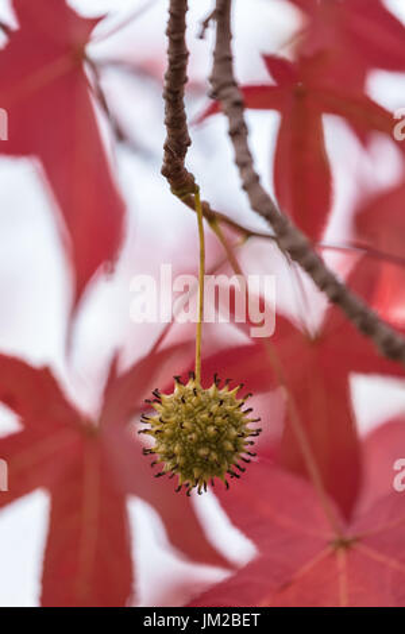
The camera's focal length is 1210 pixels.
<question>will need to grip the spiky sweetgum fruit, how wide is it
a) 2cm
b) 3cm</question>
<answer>b) 3cm</answer>
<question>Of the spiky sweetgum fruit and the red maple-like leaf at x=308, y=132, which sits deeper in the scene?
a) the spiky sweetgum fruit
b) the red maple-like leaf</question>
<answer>b) the red maple-like leaf</answer>
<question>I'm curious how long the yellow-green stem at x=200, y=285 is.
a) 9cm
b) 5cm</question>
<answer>b) 5cm</answer>
